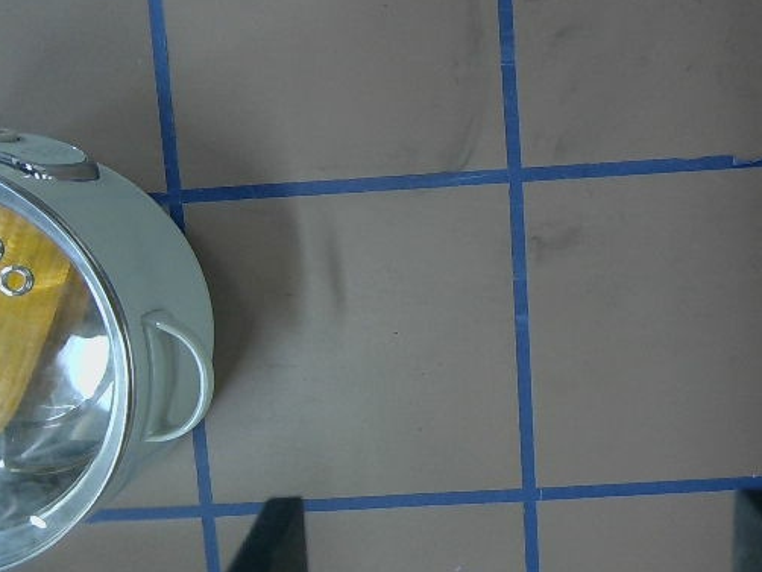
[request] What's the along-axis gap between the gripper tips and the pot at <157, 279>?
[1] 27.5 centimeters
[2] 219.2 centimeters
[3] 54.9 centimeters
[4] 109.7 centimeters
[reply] [1] 27.5 centimeters
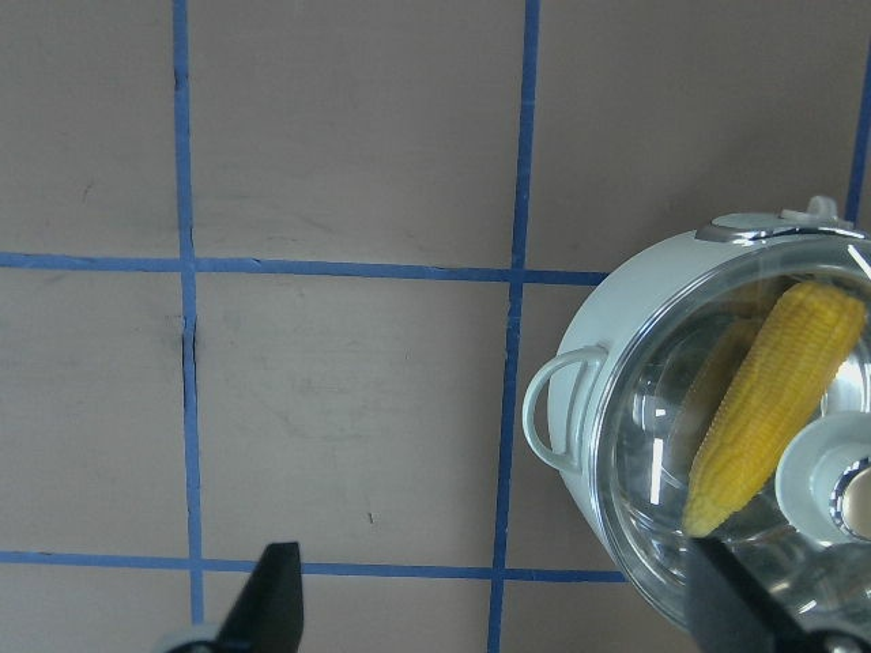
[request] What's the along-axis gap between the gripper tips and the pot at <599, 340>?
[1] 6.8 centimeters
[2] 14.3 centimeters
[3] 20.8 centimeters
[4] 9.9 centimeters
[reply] [3] 20.8 centimeters
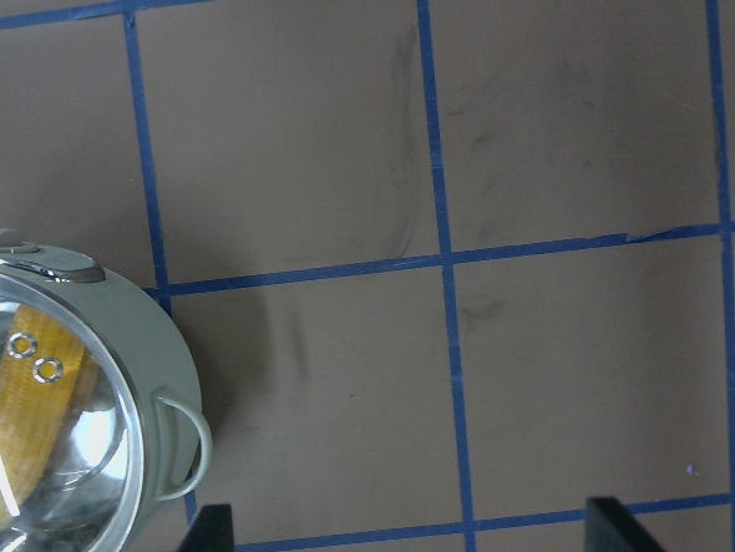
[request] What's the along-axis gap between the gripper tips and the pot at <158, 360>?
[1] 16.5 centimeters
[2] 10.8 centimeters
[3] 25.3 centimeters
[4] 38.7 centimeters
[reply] [3] 25.3 centimeters
